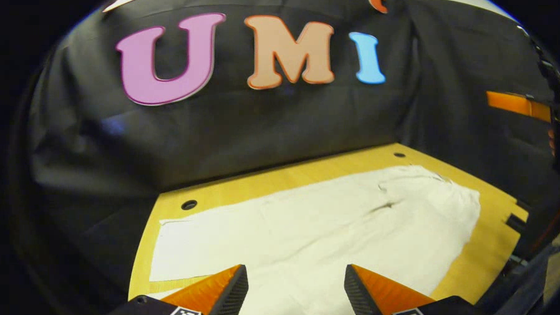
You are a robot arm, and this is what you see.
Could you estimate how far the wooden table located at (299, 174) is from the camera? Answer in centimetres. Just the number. 61.5
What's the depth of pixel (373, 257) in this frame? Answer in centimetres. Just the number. 26.6
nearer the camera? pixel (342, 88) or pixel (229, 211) pixel (229, 211)
